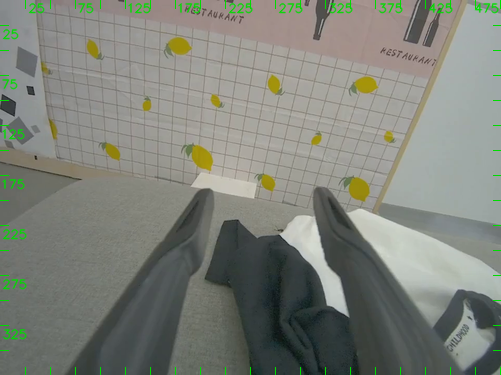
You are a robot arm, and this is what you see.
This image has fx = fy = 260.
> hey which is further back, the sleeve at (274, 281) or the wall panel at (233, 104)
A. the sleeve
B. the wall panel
B
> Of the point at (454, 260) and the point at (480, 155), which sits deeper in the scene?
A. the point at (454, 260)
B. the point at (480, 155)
B
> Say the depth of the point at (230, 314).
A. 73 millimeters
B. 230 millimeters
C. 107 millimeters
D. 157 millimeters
B
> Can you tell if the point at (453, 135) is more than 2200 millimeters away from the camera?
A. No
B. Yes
A
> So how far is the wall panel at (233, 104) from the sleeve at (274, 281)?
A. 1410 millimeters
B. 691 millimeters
B
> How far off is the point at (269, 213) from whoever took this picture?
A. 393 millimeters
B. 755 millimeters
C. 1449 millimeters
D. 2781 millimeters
A
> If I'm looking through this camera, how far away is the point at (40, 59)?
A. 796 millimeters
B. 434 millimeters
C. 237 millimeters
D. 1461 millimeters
A
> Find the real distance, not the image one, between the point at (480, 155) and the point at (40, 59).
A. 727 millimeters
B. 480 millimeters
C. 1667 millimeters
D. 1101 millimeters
C
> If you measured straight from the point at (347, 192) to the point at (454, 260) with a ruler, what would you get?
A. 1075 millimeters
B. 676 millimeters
B
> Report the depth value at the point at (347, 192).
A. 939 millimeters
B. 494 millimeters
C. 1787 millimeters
A
